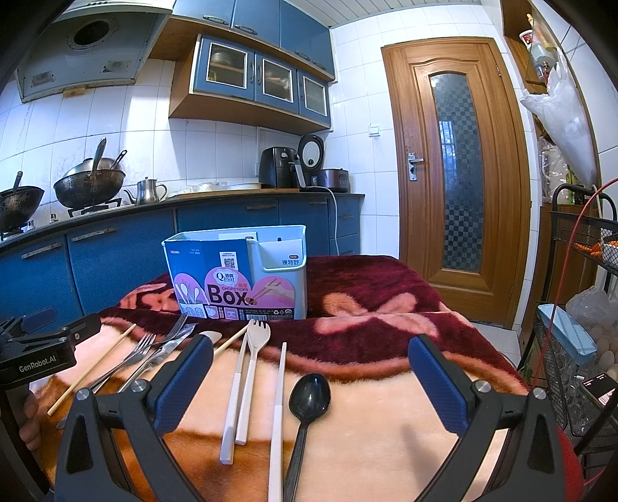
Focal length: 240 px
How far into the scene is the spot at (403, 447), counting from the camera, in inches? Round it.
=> Roughly 4 in from the viewpoint.
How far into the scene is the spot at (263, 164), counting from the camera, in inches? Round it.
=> Roughly 51 in from the viewpoint.
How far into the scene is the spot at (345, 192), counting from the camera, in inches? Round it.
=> Roughly 60 in from the viewpoint.
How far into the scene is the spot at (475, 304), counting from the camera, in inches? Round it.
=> Roughly 48 in from the viewpoint.
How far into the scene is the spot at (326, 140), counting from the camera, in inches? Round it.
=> Roughly 64 in from the viewpoint.
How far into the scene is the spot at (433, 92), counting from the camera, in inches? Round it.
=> Roughly 40 in from the viewpoint.
